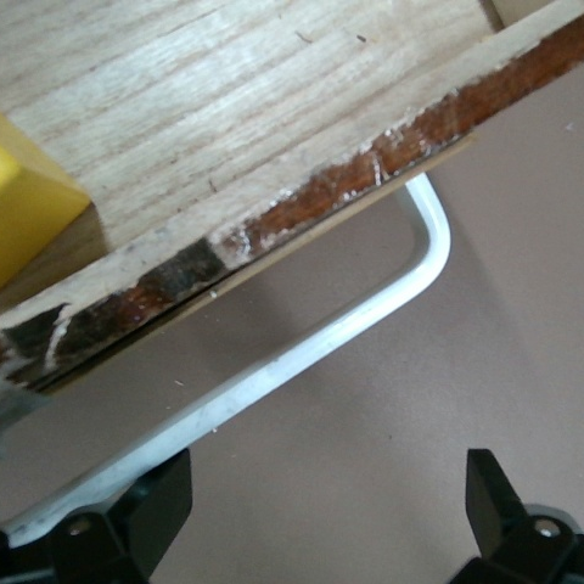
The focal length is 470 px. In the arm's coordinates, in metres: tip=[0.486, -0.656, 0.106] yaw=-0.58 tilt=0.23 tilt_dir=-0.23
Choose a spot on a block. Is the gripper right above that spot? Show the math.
Block: pixel (21, 200)
Where the gripper would land: (298, 402)
Offset right in the picture ≈ -0.074 m
Offset up in the picture ≈ 0.085 m
Picture right, in the arm's axes = (cos(yaw), sin(yaw)) = (cos(-0.58), sin(-0.58)) = (0.836, -0.548)
Picture up, in the arm's axes = (-sin(yaw), cos(yaw)) = (0.548, 0.836)
Move = offset right · picture right + offset up · picture up = -0.074 · (0.836, -0.548) + 0.085 · (0.548, 0.836) = (-0.015, 0.112) m
Target = tip + move = (0.486, -0.656) + (-0.015, 0.112) = (0.471, -0.544) m
Distance to move = √((-0.015)² + 0.112²) = 0.113 m
Lined up (within 0.02 m)? 0.113 ≥ 0.02, so no
